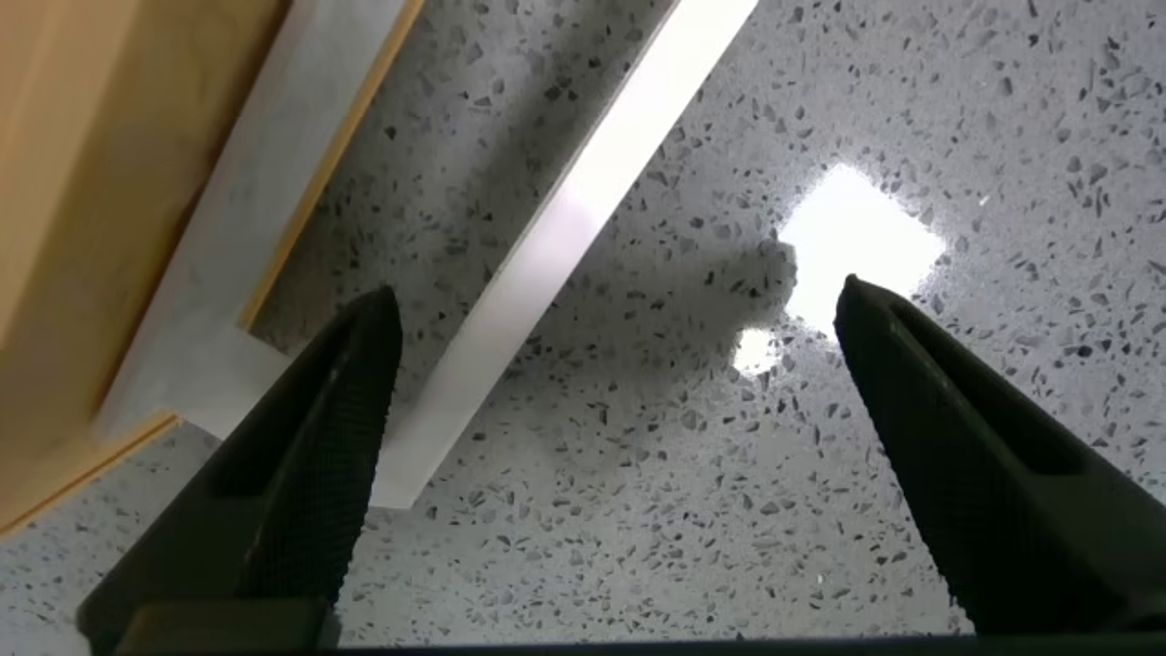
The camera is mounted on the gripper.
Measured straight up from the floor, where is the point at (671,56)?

0.042m.

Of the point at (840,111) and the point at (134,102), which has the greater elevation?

The point at (134,102).

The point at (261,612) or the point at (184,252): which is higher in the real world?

The point at (261,612).

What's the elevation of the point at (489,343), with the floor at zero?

0.041m.

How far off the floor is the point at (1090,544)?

0.088m.

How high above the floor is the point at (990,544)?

0.078m.

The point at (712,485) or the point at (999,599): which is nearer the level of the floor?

The point at (712,485).

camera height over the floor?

0.146m.

